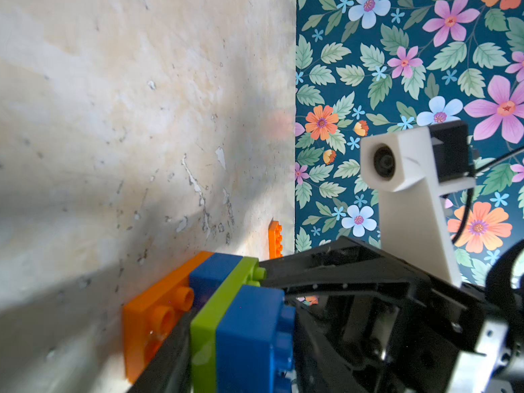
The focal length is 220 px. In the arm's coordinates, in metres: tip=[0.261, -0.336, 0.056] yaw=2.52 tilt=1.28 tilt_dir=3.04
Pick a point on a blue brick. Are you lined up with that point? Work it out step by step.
Blue brick: pixel (212, 272)
Going straight down, the gripper lands at: (181, 310)
Error right in the picture ≈ 0.015 m
Error up in the picture ≈ 0.013 m
Picture right, in the arm's axes = (cos(yaw), sin(yaw)) = (cos(2.52), sin(2.52)) = (-0.813, 0.582)
Picture up, in the arm's axes = (-sin(yaw), cos(yaw)) = (-0.582, -0.813)
Move = error right × picture right + error up × picture up = 0.015 × (-0.813, 0.582) + 0.013 × (-0.582, -0.813) = (-0.020, -0.002) m
Target = tip + move = (0.261, -0.336) + (-0.020, -0.002) = (0.241, -0.338) m
Length of the move = √((-0.020)² + (-0.002)²) = 0.02010 m
Lined up (within 0.02 m)? 0.02010 ≥ 0.02, so no
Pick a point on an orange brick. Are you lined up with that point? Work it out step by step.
Orange brick: pixel (152, 314)
Going straight down, the gripper lands at: (181, 310)
Error right in the picture ≈ -0.017 m
Error up in the picture ≈ 0.004 m
Picture right, in the arm's axes = (cos(yaw), sin(yaw)) = (cos(2.52), sin(2.52)) = (-0.813, 0.582)
Picture up, in the arm's axes = (-sin(yaw), cos(yaw)) = (-0.582, -0.813)
Move = error right × picture right + error up × picture up = -0.017 × (-0.813, 0.582) + 0.004 × (-0.582, -0.813) = (0.011, -0.013) m
Target = tip + move = (0.261, -0.336) + (0.011, -0.013) = (0.272, -0.349) m
Length of the move = √(0.011² + (-0.013)²) = 0.017 m
Lined up (within 0.02 m)? 0.017 < 0.02, so yes
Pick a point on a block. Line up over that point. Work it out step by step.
Block: pixel (254, 343)
Going straight down, the gripper lands at: (181, 310)
Error right in the picture ≈ -0.024 m (as if seen from straight overhead; perspective puts the point's pixel right of the landing spot)
Error up in the picture ≈ 0.006 m (as if seen from straight overhead; perspective puts the point's pixel below the landing spot)
Picture right, in the arm's axes = (cos(yaw), sin(yaw)) = (cos(2.52), sin(2.52)) = (-0.813, 0.582)
Picture up, in the arm's axes = (-sin(yaw), cos(yaw)) = (-0.582, -0.813)
Move = error right × picture right + error up × picture up = -0.024 × (-0.813, 0.582) + 0.006 × (-0.582, -0.813) = (0.016, -0.019) m
Target = tip + move = (0.261, -0.336) + (0.016, -0.019) = (0.277, -0.355) m
Length of the move = √(0.016² + (-0.019)²) = 0.025 m
Lined up before the move (within 0.02 m)? 0.025 ≥ 0.02, so no
